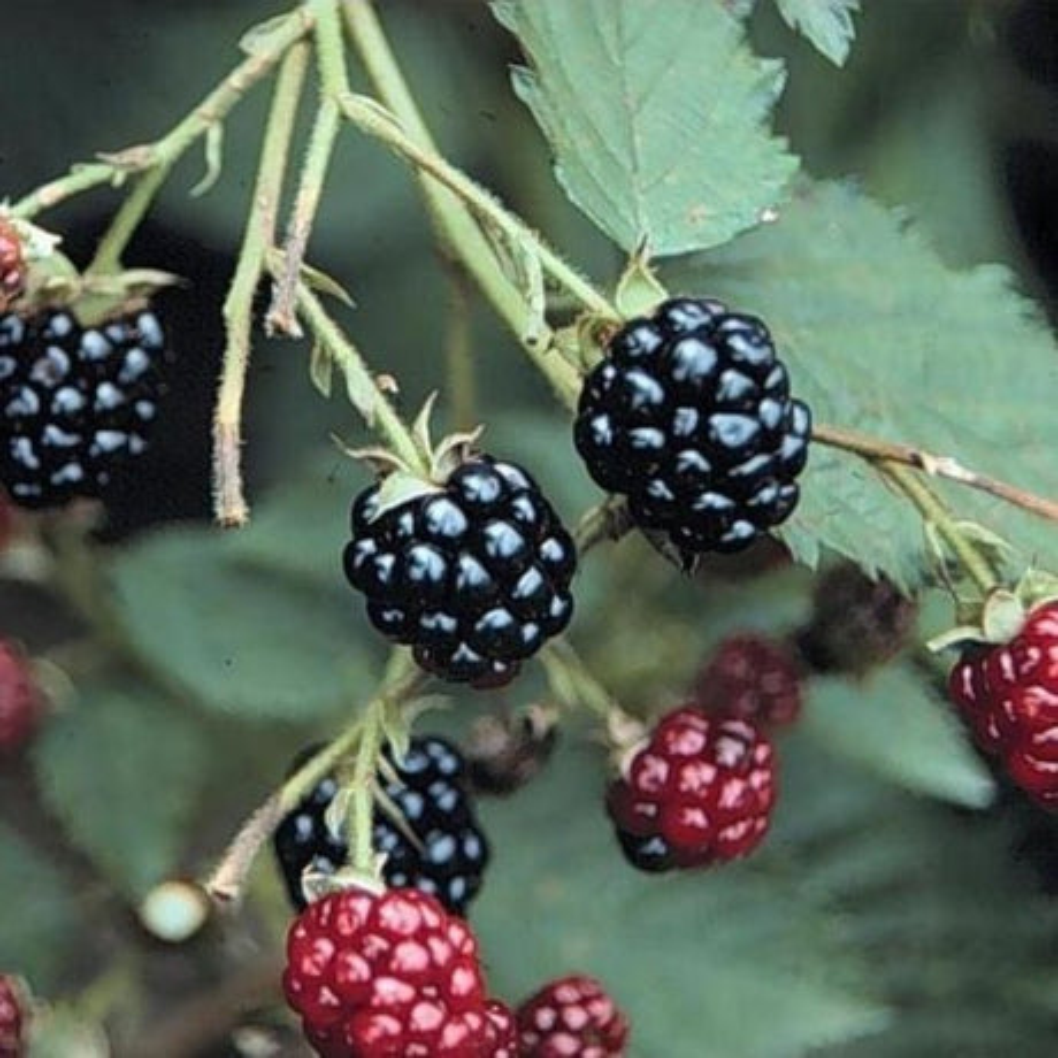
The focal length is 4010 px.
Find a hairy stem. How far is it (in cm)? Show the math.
Location: (247, 288)
Edges: (219, 518), (297, 44)
Size in pixels = √((297 - 219)² + (518 - 44)²) = 480 px
Real size ≈ 3.9 cm
Depth = focal length · real size / size in pixels = 4010 · 3.9 / 480 = 32.6 cm
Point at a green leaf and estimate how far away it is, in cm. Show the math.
Location: (244, 624)
Edges: (113, 576), (371, 670)
Size in pixels = √((371 - 113)² + (670 - 576)²) = 275 px
Real size ≈ 2.9 cm
Depth = focal length · real size / size in pixels = 4010 · 2.9 / 275 = 42.3 cm
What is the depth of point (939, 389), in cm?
36.7
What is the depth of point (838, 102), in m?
0.47
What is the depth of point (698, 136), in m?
0.36
